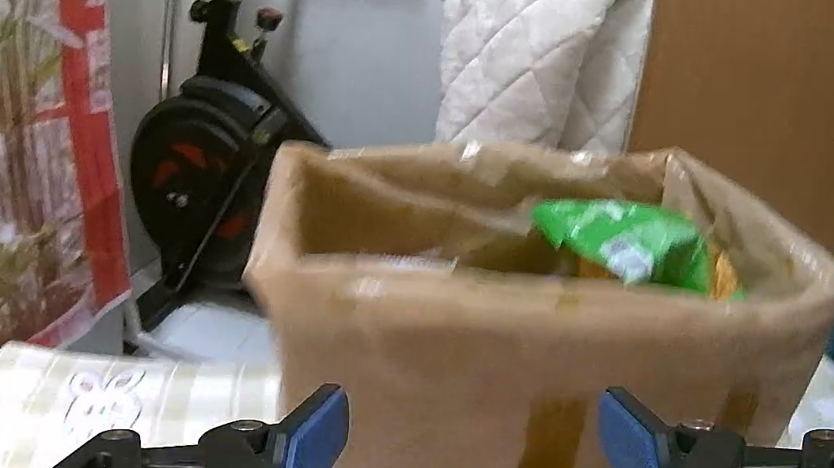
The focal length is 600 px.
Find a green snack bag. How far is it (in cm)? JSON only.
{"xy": [626, 245], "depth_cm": 29.9}
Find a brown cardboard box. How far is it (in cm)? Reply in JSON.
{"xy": [523, 371], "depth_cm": 21.6}
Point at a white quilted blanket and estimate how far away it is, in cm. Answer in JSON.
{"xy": [547, 47], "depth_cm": 72.8}
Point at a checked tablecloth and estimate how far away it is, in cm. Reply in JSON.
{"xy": [88, 419], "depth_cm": 38.3}
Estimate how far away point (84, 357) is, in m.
0.45
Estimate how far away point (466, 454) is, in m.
0.24
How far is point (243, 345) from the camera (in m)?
1.25
